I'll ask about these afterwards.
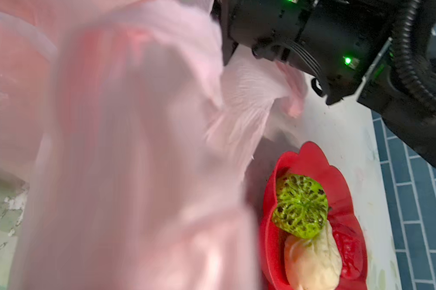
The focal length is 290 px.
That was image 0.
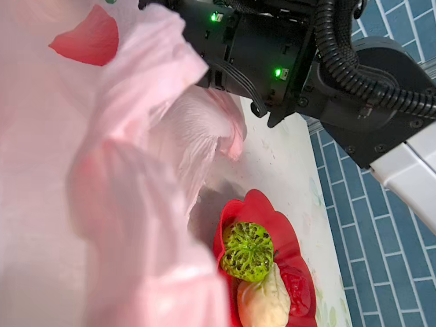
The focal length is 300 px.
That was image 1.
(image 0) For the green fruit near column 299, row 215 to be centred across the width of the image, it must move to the left.
